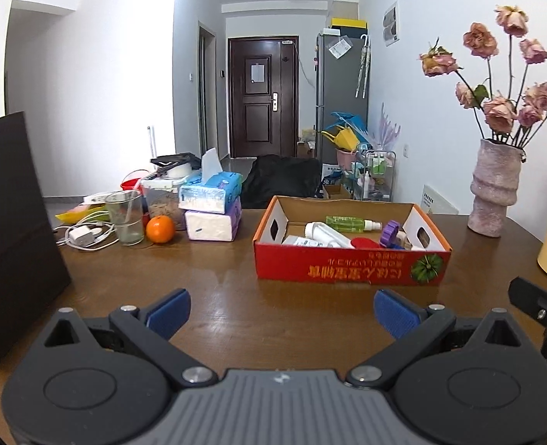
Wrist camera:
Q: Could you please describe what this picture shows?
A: The picture shows a brown tabletop in a room with white walls and a dark door, holding an open box of assorted items, a tissue box, an orange fruit, a glass container and a vase of flowers, with dark gripper parts in the foreground.
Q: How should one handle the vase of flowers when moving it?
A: Grasp the body of the vase firmly and keep it upright, taking care not to catch the tall stems.
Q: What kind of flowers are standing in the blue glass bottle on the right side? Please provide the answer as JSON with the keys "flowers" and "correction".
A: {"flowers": "pinkish blooms on tall stems", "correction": "The flowers are in a pale, mottled vase rather than a blue glass bottle."}
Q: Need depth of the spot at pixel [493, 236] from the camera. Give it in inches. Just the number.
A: 23.1
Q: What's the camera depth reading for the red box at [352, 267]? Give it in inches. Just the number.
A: 17.4
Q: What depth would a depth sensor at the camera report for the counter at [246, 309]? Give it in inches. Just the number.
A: 16.0
